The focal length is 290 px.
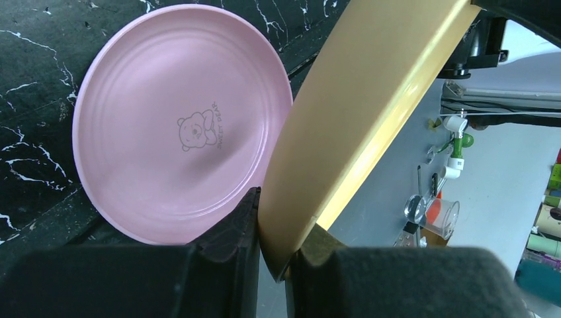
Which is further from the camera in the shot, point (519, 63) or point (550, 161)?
point (550, 161)

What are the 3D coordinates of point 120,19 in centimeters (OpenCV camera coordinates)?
(-10.9, -10.0, 19.9)

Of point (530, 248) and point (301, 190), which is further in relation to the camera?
point (530, 248)

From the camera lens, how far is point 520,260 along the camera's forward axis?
83.16 inches

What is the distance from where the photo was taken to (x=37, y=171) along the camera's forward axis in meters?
0.19

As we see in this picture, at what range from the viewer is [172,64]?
0.715ft

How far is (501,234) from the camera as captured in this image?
2.21 metres

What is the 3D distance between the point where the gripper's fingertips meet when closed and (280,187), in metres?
0.07

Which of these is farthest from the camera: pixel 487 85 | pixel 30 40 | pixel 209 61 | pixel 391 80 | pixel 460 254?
pixel 487 85

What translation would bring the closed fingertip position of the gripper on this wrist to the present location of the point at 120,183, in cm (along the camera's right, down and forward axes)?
(-11.3, -0.2, 6.2)

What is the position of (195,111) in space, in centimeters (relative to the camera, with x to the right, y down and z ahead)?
(-6.8, -4.3, 24.3)

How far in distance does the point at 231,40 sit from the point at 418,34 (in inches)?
8.08

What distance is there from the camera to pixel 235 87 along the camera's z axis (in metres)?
0.26

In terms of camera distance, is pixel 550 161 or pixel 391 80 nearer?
pixel 391 80

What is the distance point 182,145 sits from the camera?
0.24 meters

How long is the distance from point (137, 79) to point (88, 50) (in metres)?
0.03

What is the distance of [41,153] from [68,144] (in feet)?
0.05

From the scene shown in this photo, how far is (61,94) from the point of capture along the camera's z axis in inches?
7.33

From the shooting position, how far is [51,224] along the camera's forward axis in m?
0.20

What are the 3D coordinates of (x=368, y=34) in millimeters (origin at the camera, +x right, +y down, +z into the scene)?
(22, -30, 66)

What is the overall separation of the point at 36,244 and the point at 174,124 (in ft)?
0.42

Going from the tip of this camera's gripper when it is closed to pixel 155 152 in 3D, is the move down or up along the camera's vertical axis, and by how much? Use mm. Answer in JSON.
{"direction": "up", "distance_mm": 25}

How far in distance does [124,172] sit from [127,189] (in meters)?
0.01

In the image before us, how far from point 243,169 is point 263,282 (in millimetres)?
175

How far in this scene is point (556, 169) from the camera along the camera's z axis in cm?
251.1

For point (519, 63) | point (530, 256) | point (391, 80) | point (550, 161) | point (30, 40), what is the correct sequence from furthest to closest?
point (550, 161)
point (530, 256)
point (519, 63)
point (30, 40)
point (391, 80)

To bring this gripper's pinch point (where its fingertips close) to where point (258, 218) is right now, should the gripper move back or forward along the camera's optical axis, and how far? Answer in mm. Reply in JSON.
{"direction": "back", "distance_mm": 48}
